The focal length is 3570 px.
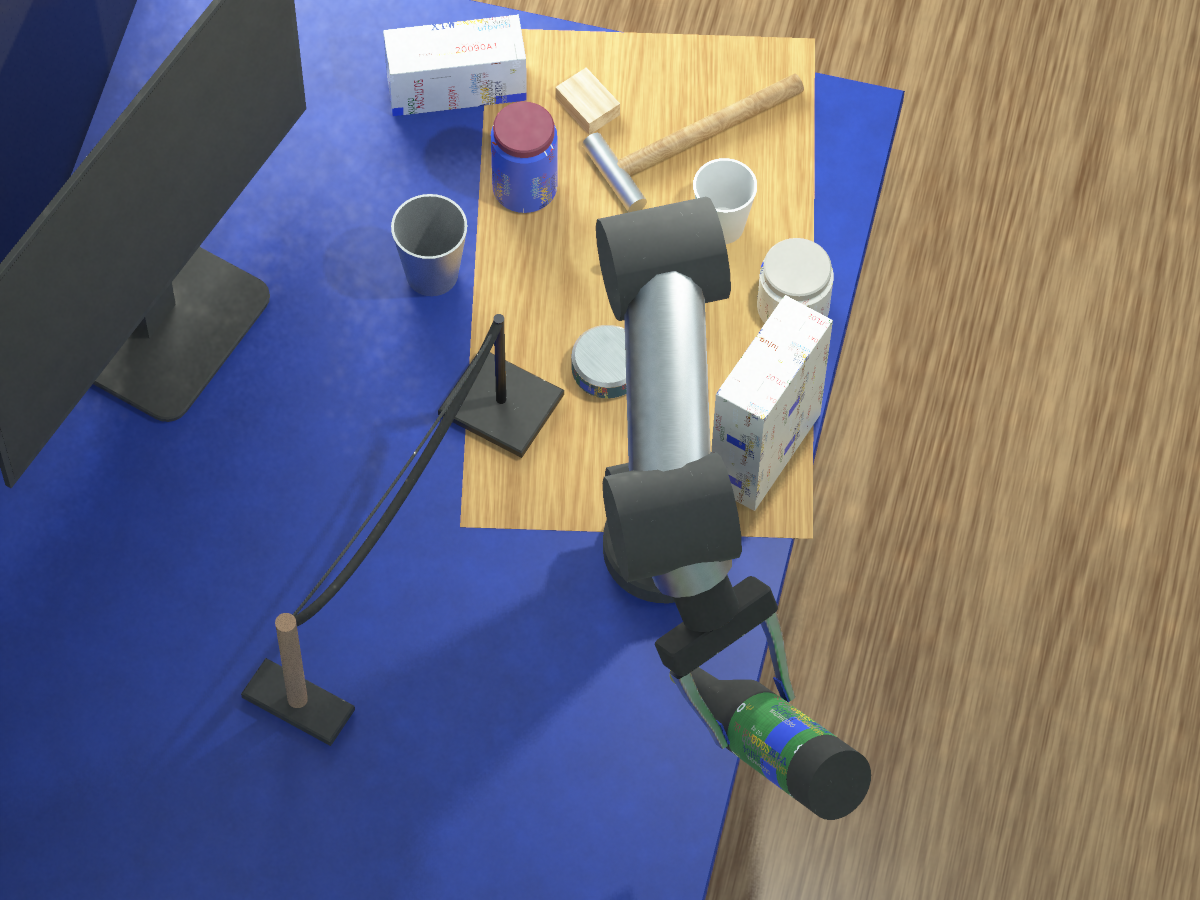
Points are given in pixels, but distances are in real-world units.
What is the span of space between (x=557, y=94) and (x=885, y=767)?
1.003 m

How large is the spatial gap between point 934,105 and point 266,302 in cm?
133.1

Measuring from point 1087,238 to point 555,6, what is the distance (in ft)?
2.814

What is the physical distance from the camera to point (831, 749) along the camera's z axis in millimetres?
3563

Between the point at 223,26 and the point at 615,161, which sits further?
the point at 615,161

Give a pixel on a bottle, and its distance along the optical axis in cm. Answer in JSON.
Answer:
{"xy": [787, 745], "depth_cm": 359.4}

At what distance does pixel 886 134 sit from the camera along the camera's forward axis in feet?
14.362

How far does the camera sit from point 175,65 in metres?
3.879

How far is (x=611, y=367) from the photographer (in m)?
4.176

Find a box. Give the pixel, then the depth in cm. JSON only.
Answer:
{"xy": [773, 394], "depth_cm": 395.0}

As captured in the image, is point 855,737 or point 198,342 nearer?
point 198,342

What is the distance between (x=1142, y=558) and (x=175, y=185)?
152.3 centimetres

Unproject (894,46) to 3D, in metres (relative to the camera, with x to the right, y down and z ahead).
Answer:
(0.432, -0.592, 5.235)

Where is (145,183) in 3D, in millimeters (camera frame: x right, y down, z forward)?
(-505, -296, 3961)

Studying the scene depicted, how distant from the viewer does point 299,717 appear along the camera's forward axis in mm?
3981

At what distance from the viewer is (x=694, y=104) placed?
4395 millimetres

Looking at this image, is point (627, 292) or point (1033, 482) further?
point (1033, 482)

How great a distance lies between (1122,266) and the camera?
505.9 centimetres

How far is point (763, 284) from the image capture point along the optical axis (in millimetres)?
4183
